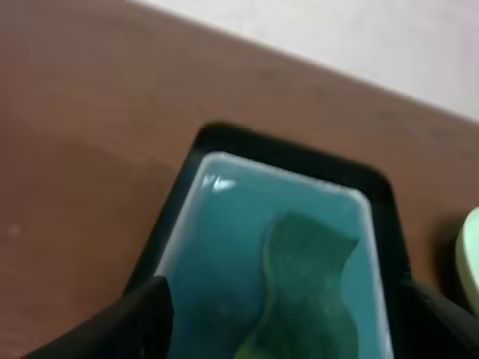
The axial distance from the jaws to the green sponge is 6.8 centimeters.
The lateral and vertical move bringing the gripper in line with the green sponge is 1.4 centimeters right and 9.7 centimeters down.
